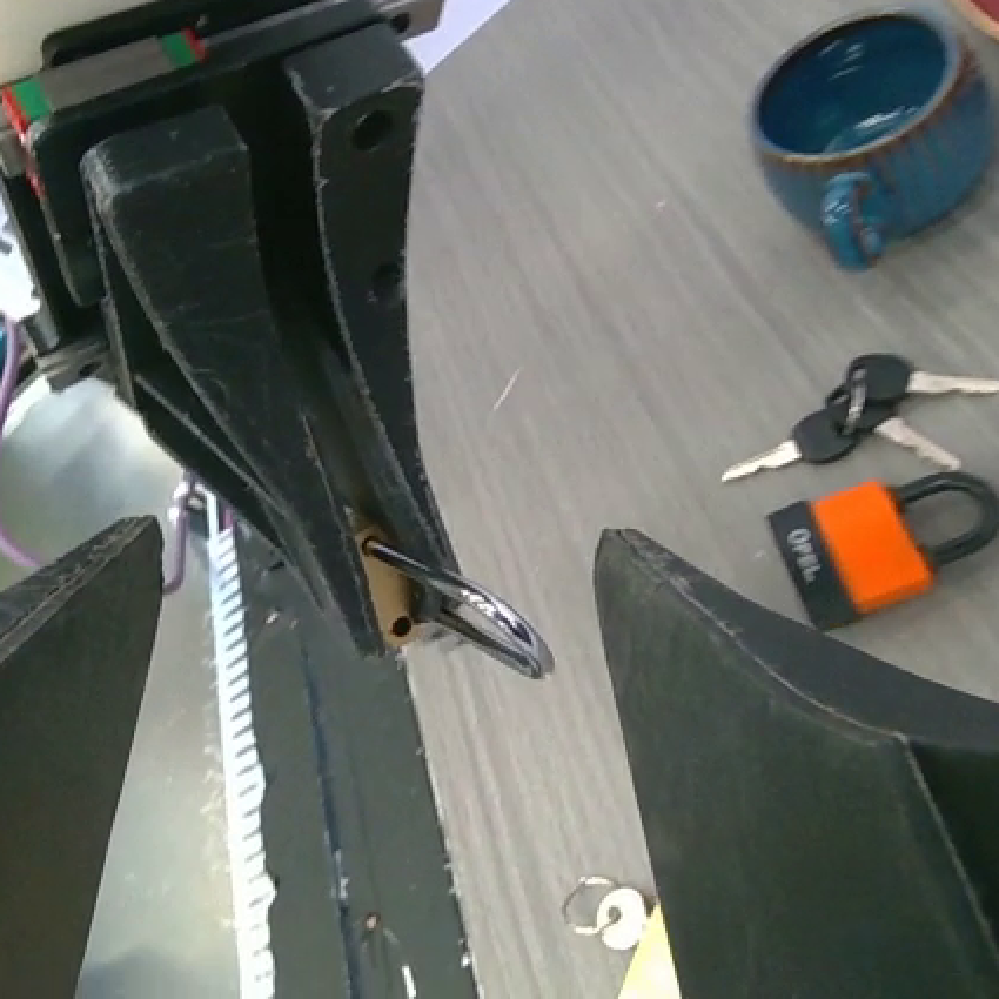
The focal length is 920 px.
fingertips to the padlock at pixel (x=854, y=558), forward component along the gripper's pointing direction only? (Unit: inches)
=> ~3.5in
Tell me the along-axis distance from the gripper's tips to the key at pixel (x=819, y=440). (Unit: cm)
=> ~15.0cm
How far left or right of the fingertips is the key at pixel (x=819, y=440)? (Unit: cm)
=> 17.2cm to the right
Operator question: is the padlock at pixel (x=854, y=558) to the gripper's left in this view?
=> no
